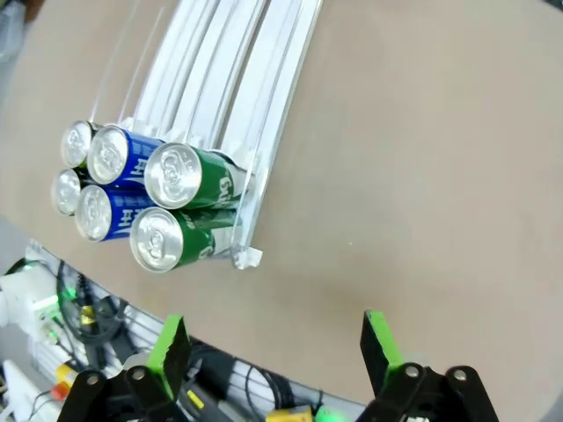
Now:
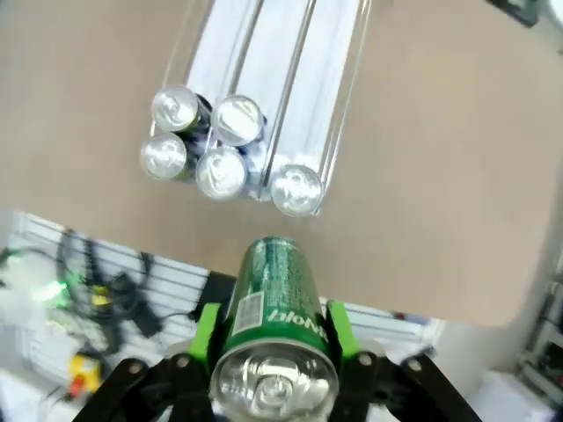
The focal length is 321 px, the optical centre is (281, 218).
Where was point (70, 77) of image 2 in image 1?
[56, 109]
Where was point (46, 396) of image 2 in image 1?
[39, 394]
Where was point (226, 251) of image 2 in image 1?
[162, 294]
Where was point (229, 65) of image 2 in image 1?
[171, 93]
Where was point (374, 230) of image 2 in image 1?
[327, 295]
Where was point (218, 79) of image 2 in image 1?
[160, 109]
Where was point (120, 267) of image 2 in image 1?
[107, 292]
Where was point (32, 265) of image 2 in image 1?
[35, 277]
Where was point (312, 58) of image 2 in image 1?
[256, 76]
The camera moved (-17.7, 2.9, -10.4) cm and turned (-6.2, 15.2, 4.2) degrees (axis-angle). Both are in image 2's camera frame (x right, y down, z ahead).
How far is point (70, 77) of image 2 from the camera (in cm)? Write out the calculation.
Match in image 1: (56, 109)
Lens distortion: too large to triangulate
Depth by eye ≈ 41.7 cm
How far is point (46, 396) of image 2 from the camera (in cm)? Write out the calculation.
Match in image 1: (39, 394)
Lens distortion: too large to triangulate
Depth by eye ≈ 59.6 cm
